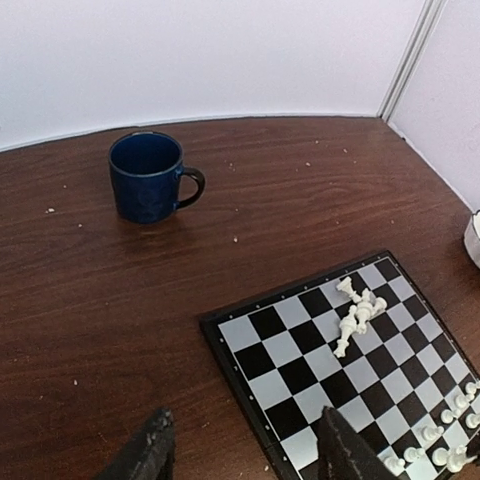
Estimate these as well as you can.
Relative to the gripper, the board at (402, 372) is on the right.
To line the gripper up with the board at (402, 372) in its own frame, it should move 171 mm to the right and 171 mm down.
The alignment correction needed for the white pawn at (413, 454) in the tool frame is 167 mm to the right and 209 mm down.
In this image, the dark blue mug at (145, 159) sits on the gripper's left.
